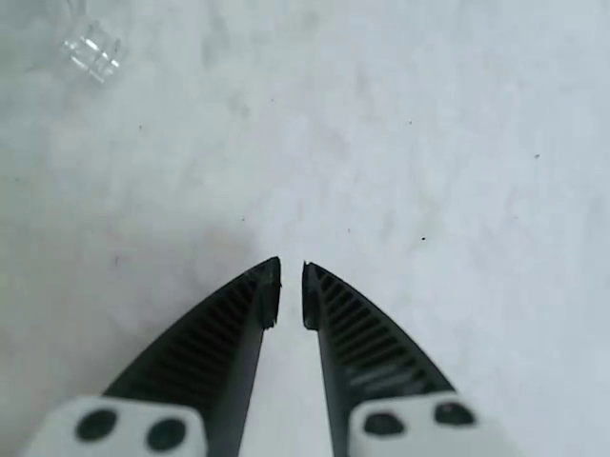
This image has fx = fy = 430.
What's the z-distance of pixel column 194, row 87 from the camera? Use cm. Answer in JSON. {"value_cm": 18.3}
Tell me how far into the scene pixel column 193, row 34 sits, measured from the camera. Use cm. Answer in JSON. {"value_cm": 18.6}
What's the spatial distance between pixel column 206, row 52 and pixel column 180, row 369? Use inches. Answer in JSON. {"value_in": 5.6}
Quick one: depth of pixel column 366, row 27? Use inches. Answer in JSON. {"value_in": 8.1}
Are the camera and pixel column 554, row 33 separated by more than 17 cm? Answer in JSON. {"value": true}
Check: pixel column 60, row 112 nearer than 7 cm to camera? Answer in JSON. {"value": false}
